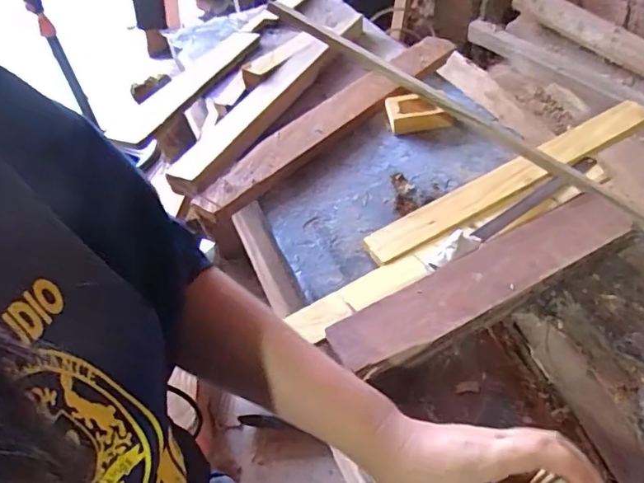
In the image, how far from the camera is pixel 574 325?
55.6 centimetres

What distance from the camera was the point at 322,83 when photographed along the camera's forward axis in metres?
0.931

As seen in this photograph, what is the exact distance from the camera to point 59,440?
0.632ft

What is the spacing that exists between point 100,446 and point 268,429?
1.065 m

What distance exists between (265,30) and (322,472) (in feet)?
3.144

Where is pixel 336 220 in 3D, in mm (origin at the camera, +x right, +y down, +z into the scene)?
(19, -27, 690)

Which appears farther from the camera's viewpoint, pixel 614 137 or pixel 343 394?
pixel 614 137

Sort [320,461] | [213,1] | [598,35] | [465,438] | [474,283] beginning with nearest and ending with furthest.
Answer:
[465,438] < [474,283] < [320,461] < [598,35] < [213,1]

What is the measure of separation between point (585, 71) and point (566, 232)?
93.3cm

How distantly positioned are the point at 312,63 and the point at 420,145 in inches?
11.32

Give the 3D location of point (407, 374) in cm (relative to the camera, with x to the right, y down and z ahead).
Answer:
(8.2, 12.7, 50.3)

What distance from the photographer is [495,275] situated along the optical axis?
21.62 inches

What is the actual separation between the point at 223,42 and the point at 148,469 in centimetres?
108.6

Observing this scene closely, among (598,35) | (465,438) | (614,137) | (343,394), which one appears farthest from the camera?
(598,35)

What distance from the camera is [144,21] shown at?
2576mm

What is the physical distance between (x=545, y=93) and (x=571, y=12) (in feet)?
1.198

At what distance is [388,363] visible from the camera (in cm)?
49.8

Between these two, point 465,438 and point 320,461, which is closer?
point 465,438

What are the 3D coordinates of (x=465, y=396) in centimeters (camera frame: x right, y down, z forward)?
(13.7, 14.8, 50.2)

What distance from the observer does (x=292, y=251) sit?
65.8cm

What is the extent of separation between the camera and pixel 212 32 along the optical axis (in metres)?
1.188

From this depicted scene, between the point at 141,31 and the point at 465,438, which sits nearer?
the point at 465,438

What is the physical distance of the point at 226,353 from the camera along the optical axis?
15.56 inches
